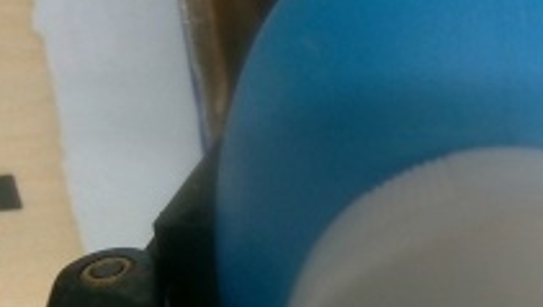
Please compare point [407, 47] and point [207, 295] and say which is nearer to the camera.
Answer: point [407, 47]
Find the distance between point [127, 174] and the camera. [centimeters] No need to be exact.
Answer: 32 cm
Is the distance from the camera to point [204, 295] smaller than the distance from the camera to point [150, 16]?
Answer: yes
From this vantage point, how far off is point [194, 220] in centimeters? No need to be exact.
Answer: 10 cm
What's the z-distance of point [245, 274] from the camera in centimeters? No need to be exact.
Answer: 9 cm
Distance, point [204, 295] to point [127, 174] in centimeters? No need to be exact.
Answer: 24 cm
